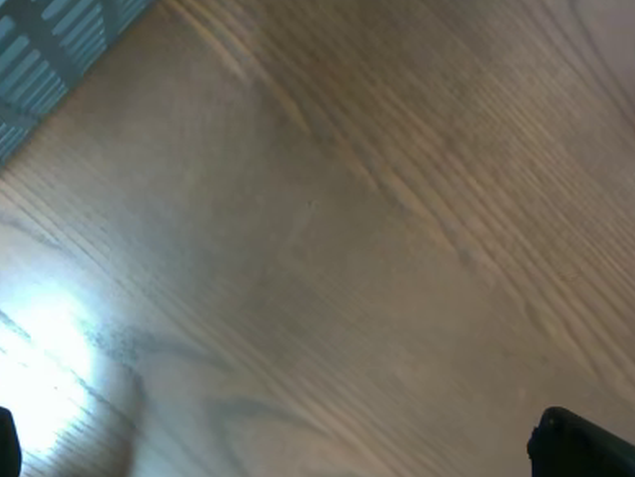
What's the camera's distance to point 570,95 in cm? 48.1 centimeters.
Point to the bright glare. 46,325
